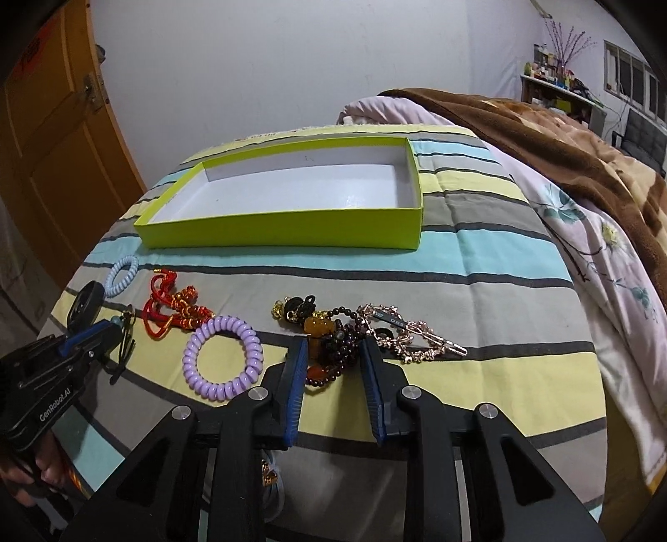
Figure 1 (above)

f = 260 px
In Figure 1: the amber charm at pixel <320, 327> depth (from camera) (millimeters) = 122
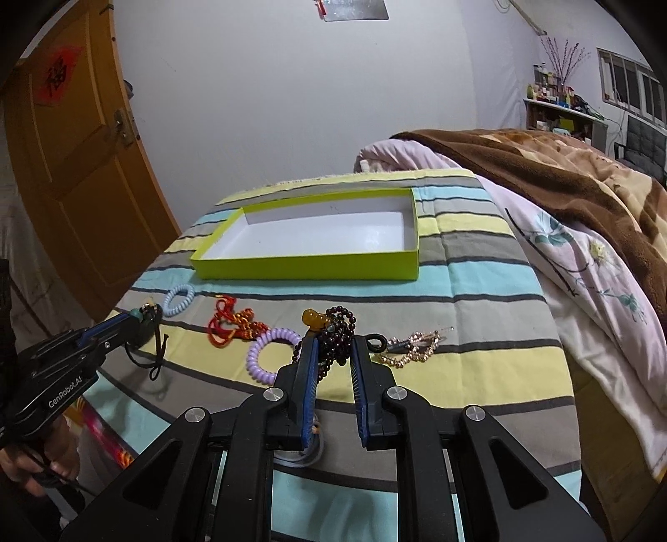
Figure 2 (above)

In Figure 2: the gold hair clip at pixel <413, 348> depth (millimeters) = 182
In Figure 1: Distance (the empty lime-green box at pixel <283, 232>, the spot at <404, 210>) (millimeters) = 86
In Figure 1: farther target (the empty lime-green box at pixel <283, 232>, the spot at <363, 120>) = spot at <363, 120>
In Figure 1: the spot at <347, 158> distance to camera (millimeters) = 271
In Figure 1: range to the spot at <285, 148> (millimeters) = 277
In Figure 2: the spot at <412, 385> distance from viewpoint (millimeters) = 160
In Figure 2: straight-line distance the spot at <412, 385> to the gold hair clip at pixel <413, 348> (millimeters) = 31
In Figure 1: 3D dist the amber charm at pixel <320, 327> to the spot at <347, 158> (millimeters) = 221
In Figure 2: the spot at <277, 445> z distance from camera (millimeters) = 61
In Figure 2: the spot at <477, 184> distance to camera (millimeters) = 374
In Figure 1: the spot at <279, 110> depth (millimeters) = 1085
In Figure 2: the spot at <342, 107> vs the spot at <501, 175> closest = spot at <501, 175>
